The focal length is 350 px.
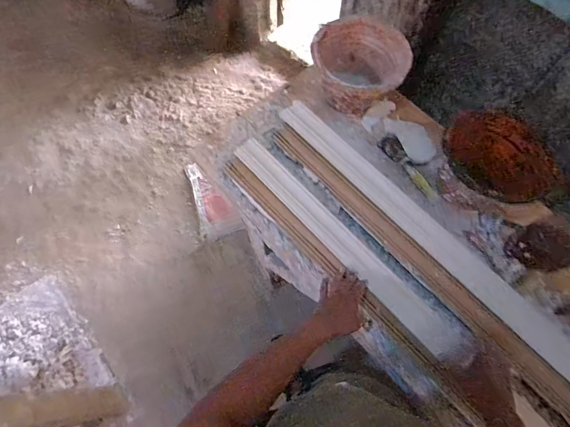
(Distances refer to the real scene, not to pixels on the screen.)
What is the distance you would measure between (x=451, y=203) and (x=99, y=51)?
96.82 inches

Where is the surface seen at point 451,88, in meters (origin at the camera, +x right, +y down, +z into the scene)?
(0.580, -0.434, 1.221)

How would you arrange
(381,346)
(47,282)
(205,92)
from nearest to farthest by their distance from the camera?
(381,346)
(47,282)
(205,92)

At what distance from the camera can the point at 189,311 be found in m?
1.663

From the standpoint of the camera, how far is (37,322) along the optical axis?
1.578 metres

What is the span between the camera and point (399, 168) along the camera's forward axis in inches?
37.27

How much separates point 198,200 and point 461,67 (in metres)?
1.316

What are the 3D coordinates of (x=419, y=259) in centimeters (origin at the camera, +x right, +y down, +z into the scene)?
(31.8, 10.9, 82.8)

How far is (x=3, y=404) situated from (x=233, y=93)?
71.33 inches

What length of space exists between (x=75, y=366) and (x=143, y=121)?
4.283 ft

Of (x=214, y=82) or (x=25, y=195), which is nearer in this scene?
(x=25, y=195)

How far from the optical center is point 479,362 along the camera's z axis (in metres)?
0.753

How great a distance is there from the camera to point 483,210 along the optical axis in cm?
92.1

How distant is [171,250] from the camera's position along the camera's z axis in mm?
1732

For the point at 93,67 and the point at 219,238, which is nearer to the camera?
the point at 219,238

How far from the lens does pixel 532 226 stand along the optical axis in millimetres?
840

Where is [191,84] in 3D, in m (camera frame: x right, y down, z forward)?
(-0.573, -0.790, 2.154)

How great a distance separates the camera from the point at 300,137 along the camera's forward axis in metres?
0.934

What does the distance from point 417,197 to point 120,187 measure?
1519 millimetres

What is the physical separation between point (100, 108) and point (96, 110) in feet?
0.089

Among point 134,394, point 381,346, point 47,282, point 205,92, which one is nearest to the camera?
point 381,346

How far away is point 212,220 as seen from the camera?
183.3 cm
